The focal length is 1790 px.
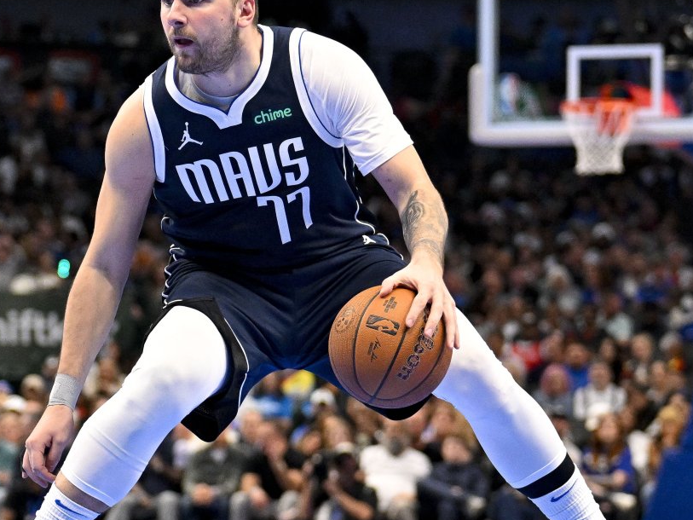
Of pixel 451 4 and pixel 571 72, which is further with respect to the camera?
pixel 451 4

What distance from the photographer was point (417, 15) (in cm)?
2948

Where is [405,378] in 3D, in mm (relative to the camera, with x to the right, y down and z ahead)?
(159, 322, 4842)

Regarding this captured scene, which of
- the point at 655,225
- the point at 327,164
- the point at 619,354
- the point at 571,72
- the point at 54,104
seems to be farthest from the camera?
the point at 54,104

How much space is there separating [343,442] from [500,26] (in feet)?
11.5

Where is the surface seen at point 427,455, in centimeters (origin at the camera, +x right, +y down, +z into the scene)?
(65, 157, 1438)

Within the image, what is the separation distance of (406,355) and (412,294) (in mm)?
182

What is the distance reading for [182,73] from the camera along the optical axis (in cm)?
532

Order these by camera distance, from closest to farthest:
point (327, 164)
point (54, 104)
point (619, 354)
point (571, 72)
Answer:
point (327, 164), point (571, 72), point (619, 354), point (54, 104)

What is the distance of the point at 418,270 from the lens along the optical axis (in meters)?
4.86

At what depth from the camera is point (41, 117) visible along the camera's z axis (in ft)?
85.0

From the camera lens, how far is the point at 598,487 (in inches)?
533

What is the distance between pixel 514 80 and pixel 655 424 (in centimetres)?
309

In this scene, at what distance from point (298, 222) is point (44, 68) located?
23.0m

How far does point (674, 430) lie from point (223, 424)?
8778 mm

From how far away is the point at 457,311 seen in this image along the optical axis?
16.5ft

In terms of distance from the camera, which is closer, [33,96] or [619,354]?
[619,354]

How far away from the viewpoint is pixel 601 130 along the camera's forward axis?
39.6ft

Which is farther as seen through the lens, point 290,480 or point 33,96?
point 33,96

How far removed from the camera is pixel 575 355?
52.4 feet

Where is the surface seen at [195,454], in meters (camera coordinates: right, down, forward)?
(-1.21, 1.57, 14.43)

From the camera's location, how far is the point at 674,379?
1471cm

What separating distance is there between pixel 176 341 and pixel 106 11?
2526 cm
